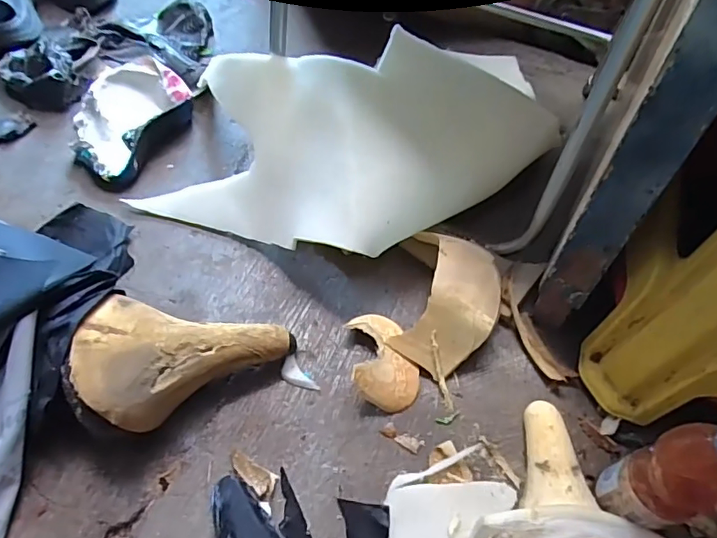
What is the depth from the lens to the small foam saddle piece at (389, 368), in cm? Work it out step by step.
Edge pixels: (383, 316), (383, 411)
Actual size parallel to the image plane ≈ 11.4 cm
Size in pixels = 411 − 316 = 95 px
Focal length ≈ 510 px
Depth = focal length × actual size / size in pixels = 510 × 11.4 / 95 = 61.2 cm
